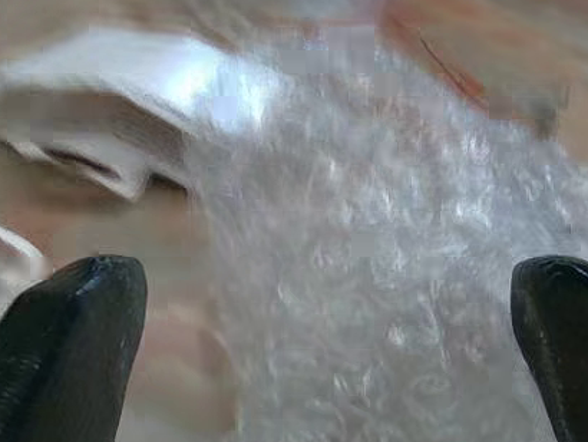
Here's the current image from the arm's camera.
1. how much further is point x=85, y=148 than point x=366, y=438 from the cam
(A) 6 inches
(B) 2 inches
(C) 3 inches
(C) 3 inches
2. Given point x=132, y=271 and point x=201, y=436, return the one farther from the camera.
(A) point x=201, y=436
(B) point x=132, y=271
(A) point x=201, y=436
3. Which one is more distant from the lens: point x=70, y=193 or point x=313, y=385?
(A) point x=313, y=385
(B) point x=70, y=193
(B) point x=70, y=193
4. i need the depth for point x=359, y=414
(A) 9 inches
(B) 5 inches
(B) 5 inches
